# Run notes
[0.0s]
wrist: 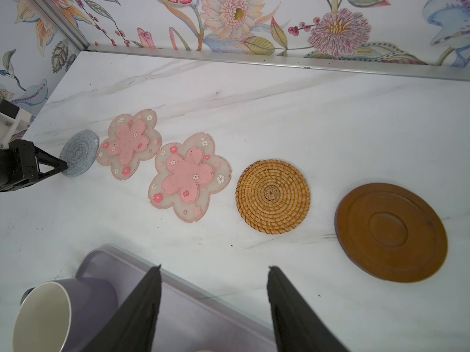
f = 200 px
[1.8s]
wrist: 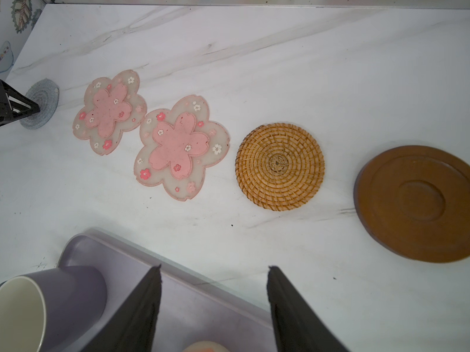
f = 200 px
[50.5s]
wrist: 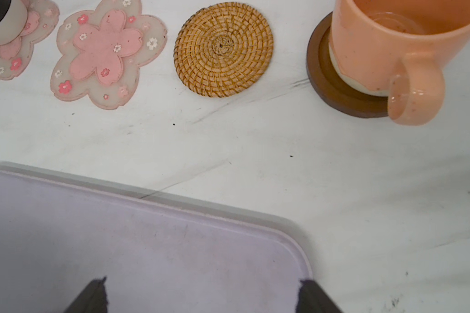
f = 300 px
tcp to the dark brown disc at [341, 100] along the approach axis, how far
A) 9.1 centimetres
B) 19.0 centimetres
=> B
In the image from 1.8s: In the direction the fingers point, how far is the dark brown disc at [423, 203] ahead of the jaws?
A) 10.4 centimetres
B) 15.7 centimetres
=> A
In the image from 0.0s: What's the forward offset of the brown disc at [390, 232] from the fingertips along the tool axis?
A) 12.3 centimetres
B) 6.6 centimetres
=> A
